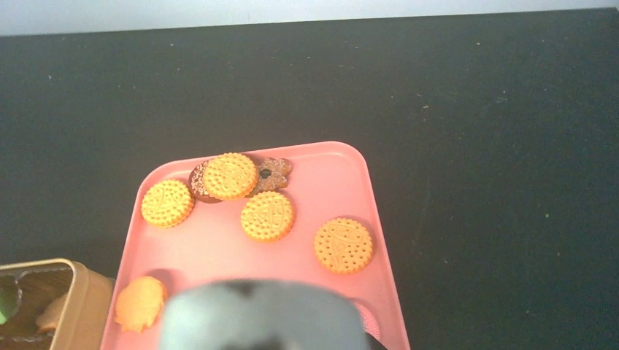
Q: Checking: how far is pixel x=450, y=50 from my camera right now?
A: 39.2 cm
Q: Estimate the true distance between pixel x=79, y=178 and pixel x=523, y=74.
A: 50.4 cm
Q: From this vantage point, how far off is pixel x=79, y=178?
A: 33.3 cm
Q: Out of pixel x=523, y=74 and pixel x=385, y=280, which is closer in?
A: pixel x=385, y=280
